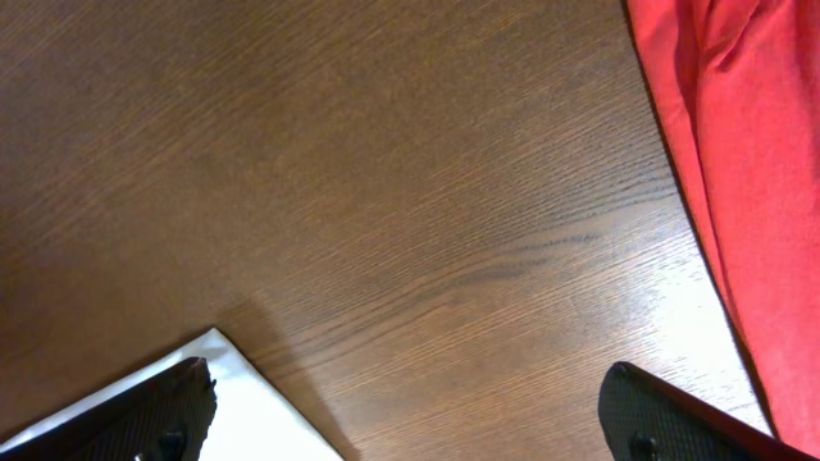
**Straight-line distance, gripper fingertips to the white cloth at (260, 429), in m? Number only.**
0.29

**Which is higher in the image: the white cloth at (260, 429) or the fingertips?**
the fingertips

